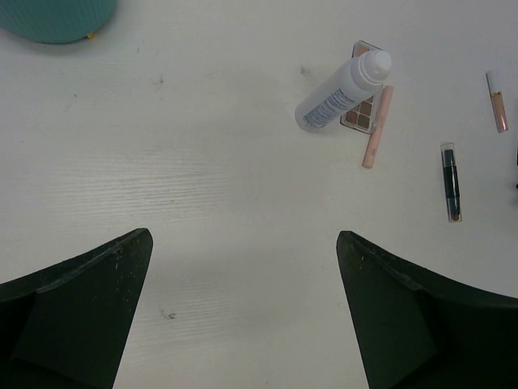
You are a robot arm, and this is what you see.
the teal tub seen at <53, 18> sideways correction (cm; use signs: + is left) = 18.6
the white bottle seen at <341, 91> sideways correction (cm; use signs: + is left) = -9.1
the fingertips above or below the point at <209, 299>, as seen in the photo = above
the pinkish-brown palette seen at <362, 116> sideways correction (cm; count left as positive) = -15.4
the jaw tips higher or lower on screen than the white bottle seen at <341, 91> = lower
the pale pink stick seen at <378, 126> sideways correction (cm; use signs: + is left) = -17.8
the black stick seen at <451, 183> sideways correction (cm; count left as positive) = -30.0
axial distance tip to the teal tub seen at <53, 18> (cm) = 23.4
